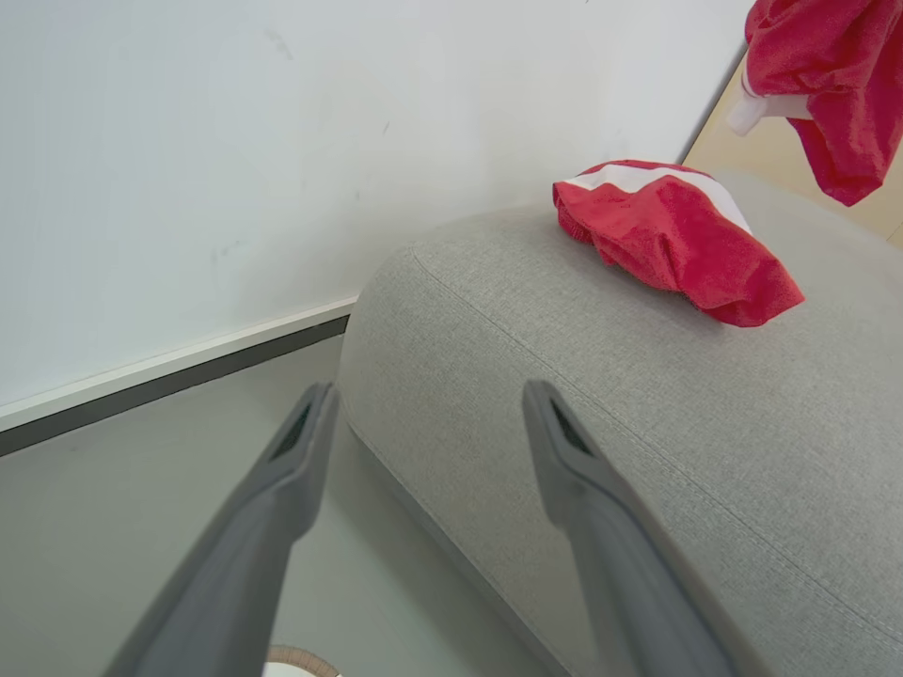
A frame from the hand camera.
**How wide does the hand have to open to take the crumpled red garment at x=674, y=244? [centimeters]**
Probably around 10.5 cm.

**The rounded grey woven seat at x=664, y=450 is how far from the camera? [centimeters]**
Close to 32.6 cm.

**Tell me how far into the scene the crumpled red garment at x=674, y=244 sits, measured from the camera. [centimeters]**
37.3 cm.

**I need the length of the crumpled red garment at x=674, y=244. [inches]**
Somewhere around 9.0 in.

